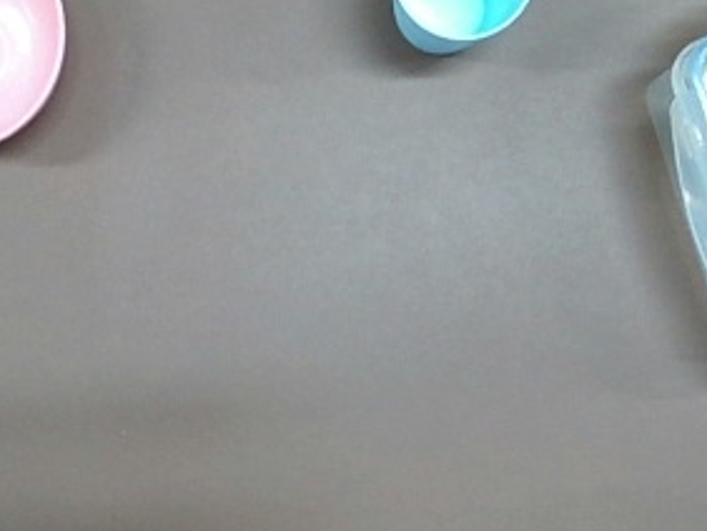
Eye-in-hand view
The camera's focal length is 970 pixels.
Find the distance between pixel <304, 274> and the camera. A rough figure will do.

Roughly 61 centimetres

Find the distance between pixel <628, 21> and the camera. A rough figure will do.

Roughly 62 centimetres

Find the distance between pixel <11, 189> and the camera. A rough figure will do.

Roughly 60 centimetres

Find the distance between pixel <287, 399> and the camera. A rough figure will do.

Roughly 61 centimetres

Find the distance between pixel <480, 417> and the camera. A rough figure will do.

Roughly 62 centimetres

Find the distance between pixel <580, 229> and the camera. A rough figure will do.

Roughly 62 centimetres

